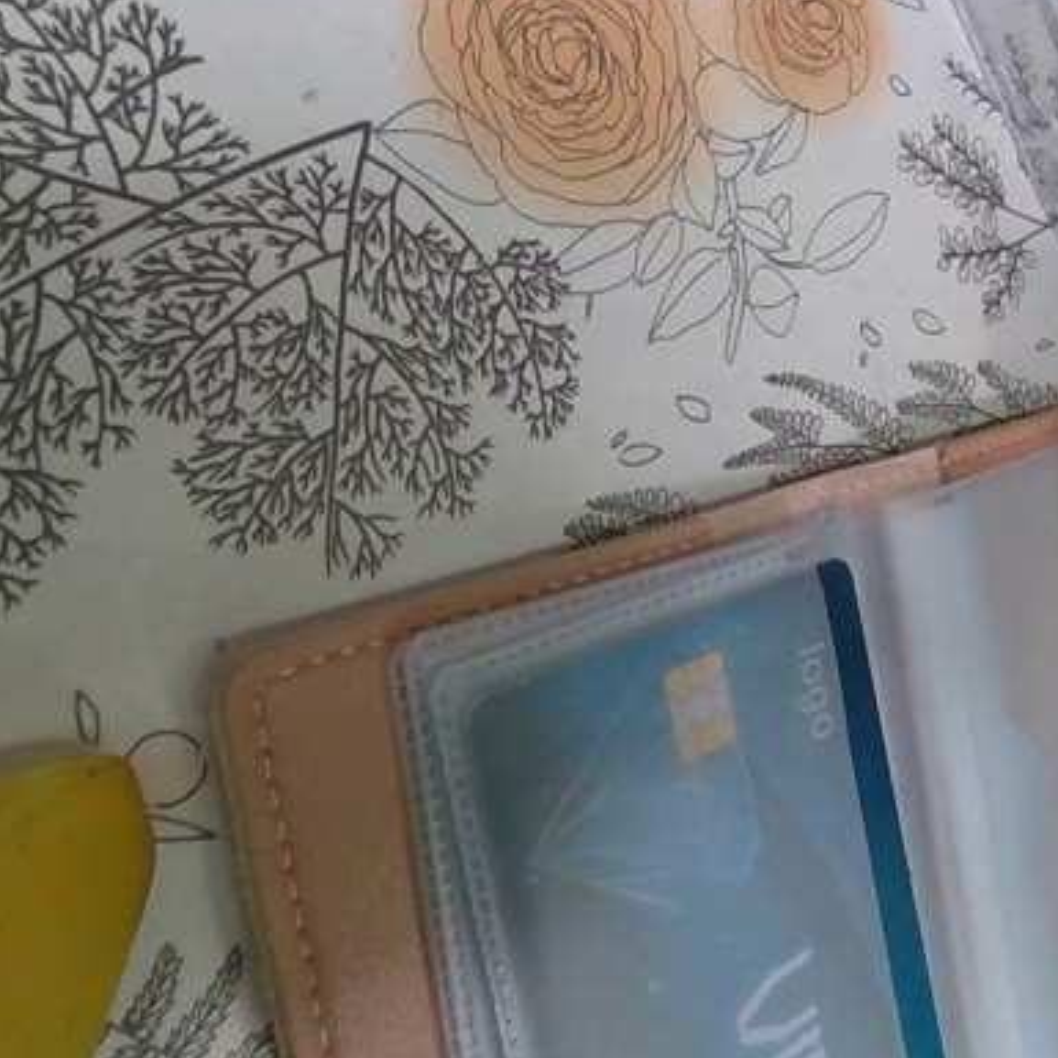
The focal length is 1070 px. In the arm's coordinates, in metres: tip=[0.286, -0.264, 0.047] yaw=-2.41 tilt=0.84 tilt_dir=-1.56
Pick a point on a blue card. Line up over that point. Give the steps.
Blue card: at (677, 828)
Going straight down, the gripper lands at: (526, 753)
Gap right in the image: about 0.020 m
Gap up in the image: about -0.010 m
Image right, in the arm's axes = (cos(yaw), sin(yaw)) = (cos(-2.41), sin(-2.41)) = (-0.744, -0.668)
Image up, in the arm's axes = (-sin(yaw), cos(yaw)) = (0.668, -0.744)
Move = gap right * image right + gap up * image up = 0.020 * (-0.744, -0.668) + (-0.010) * (0.668, -0.744) = (-0.022, -0.006) m
Target = tip + move = (0.286, -0.264) + (-0.022, -0.006) = (0.264, -0.270) m
Distance to move = sqrt((-0.022)^2 + (-0.006)^2) = 0.023 m
Lined up before moving (within 0.02 m)? 0.023 >= 0.02, so no
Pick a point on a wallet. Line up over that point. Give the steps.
Wallet: at (317, 845)
Going straight down, the gripper lands at: (526, 753)
Gap right in the image: about -0.022 m
Gap up in the image: about -0.006 m
Image right, in the arm's axes = (cos(yaw), sin(yaw)) = (cos(-2.41), sin(-2.41)) = (-0.744, -0.668)
Image up, in the arm's axes = (-sin(yaw), cos(yaw)) = (0.668, -0.744)
Move = gap right * image right + gap up * image up = -0.022 * (-0.744, -0.668) + (-0.006) * (0.668, -0.744) = (0.012, 0.019) m
Target = tip + move = (0.286, -0.264) + (0.012, 0.019) = (0.298, -0.245) m
Distance to move = sqrt(0.012^2 + 0.019^2) = 0.022 m
Lined up before moving (within 0.02 m)? 0.022 >= 0.02, so no
